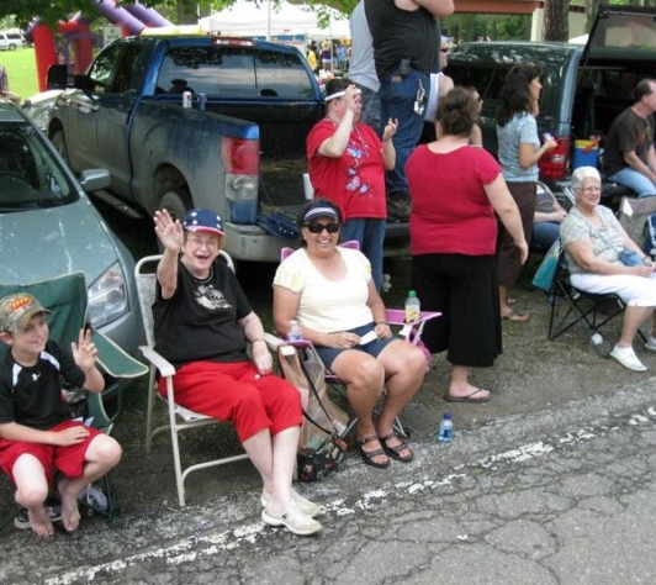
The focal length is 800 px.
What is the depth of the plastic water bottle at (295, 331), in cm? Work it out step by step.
Opposite edges: (295, 320), (295, 341)
Real size ≈ 10.4 cm
Apparent size = 341 - 320 = 21 px
Distance = focal length × real size / apparent size = 800 × 10.4 / 21 = 396.2 cm
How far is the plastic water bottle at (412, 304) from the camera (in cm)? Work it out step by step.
Opposite edges: (412, 289), (412, 323)
Real size ≈ 17.9 cm
Apparent size = 323 - 289 = 34 px
Distance = focal length × real size / apparent size = 800 × 17.9 / 34 = 421.2 cm
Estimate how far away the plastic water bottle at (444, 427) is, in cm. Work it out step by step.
Opposite edges: (448, 412), (444, 442)
Real size ≈ 15.8 cm
Apparent size = √((448 - 444)² + (442 - 412)²) = 30 px
Distance = focal length × real size / apparent size = 800 × 15.8 / 30 = 421.3 cm
